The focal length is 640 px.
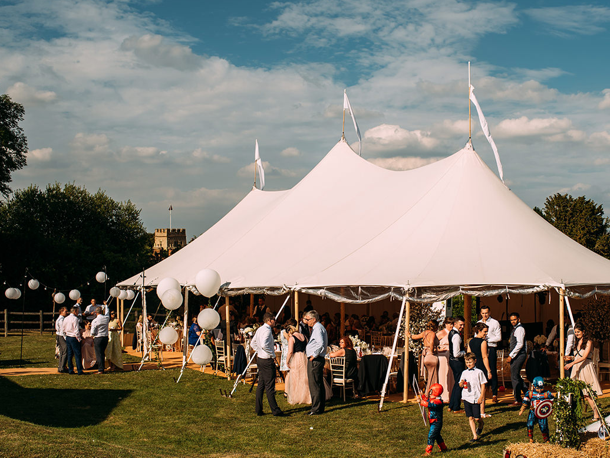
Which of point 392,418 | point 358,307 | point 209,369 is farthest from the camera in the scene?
point 358,307

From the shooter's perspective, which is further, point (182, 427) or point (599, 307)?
point (599, 307)

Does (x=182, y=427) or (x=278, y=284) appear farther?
(x=278, y=284)

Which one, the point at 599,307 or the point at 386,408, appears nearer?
the point at 386,408

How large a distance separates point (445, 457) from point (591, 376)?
3.88 meters

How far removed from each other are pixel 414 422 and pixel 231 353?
21.0ft

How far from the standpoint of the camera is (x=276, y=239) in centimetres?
1578

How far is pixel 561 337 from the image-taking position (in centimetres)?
992

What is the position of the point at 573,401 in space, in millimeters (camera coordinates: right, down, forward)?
(2653, 1708, 6195)

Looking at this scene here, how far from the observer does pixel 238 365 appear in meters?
13.1

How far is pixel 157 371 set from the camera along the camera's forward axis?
576 inches

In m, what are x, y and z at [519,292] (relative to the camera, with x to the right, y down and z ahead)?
(3.54, 1.05, 10.38)

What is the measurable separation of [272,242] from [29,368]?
6366 millimetres

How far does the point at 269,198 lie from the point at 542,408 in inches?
564

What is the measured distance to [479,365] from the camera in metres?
9.58

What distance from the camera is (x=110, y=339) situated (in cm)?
1472

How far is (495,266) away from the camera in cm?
1085

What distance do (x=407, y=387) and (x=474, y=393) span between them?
2948 mm

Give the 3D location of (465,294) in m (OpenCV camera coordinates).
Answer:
(2.71, 1.11, 10.68)

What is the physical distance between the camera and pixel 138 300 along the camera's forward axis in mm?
33105

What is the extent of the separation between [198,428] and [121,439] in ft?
3.63

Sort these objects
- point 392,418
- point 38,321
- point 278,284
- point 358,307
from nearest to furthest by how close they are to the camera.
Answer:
point 392,418, point 278,284, point 358,307, point 38,321

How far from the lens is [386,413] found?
31.9 ft
